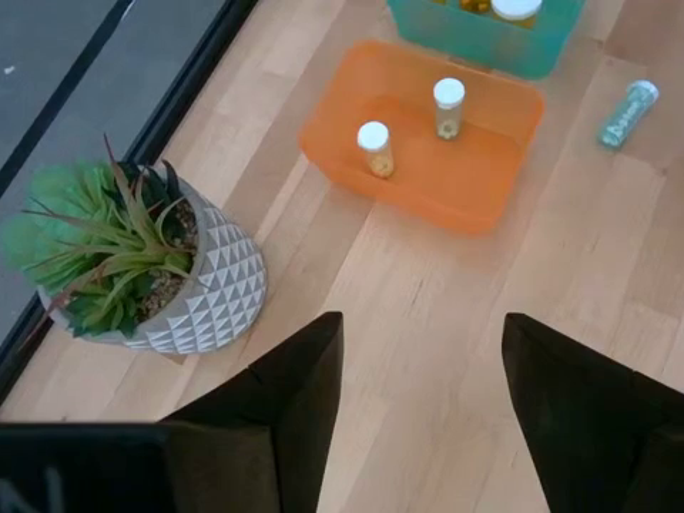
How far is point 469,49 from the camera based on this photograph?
454 mm

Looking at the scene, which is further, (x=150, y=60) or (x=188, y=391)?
(x=150, y=60)

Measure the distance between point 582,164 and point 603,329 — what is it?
155 mm

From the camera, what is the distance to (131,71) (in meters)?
1.72

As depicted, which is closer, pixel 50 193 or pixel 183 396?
pixel 50 193

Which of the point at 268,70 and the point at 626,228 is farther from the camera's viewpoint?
the point at 268,70

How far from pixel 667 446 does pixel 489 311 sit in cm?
35.7

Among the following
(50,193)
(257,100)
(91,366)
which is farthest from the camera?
(257,100)

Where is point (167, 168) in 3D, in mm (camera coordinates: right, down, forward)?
(-121, -61, 334)

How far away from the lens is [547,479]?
79mm

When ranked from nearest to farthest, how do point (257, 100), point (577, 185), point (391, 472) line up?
point (391, 472) < point (577, 185) < point (257, 100)

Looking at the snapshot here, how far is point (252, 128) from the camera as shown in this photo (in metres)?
0.50

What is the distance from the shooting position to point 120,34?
178.4 centimetres

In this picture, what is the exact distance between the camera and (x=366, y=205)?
0.45m

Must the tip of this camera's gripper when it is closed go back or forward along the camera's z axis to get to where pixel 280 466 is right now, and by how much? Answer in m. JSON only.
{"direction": "back", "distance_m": 0.041}

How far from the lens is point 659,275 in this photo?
1.215 feet

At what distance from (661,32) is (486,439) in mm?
433

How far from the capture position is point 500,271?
15.78 inches

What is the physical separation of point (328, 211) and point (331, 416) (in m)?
0.36

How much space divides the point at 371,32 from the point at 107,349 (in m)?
0.43

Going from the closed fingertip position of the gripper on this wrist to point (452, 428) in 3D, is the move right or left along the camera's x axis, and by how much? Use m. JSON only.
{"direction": "right", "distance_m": 0.072}

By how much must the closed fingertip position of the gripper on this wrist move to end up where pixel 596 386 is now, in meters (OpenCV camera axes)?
(0.018, -0.001, -0.043)

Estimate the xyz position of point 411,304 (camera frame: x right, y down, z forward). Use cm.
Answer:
(6.2, 4.3, 40.9)

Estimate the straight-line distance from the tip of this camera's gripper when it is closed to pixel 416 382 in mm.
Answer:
297

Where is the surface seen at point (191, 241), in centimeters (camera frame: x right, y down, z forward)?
(-10.4, -1.0, 33.3)

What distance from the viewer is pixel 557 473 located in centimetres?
7.5

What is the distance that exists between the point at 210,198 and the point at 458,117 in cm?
25.9
